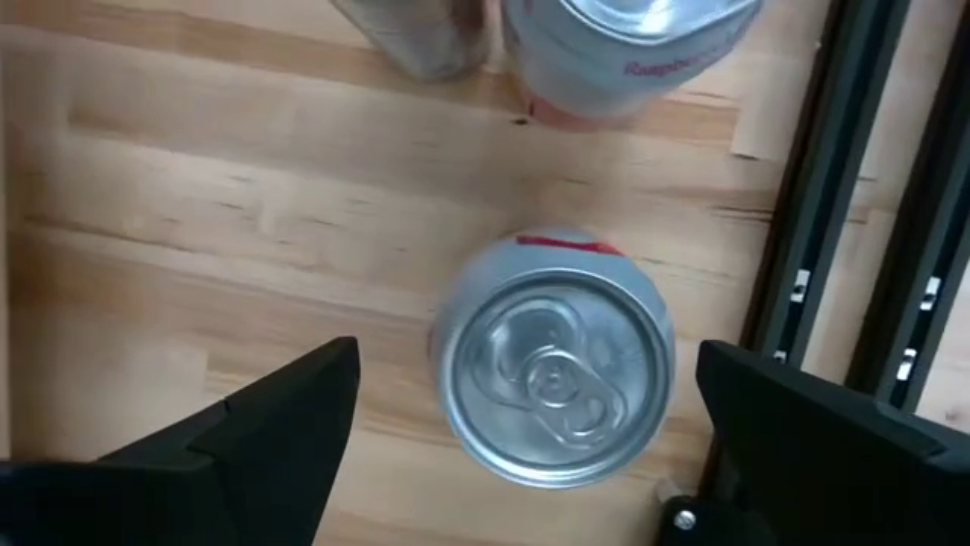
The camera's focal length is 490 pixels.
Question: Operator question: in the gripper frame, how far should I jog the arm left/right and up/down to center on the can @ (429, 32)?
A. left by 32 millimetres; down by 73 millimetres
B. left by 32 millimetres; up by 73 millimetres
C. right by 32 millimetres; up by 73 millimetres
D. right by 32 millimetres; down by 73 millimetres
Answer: B

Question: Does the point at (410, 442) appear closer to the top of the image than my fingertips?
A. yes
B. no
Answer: B

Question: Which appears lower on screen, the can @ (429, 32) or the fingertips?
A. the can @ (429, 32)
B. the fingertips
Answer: B

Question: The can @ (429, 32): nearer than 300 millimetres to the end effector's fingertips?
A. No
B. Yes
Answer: B

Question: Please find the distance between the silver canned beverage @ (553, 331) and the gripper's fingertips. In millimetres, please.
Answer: 6 millimetres.

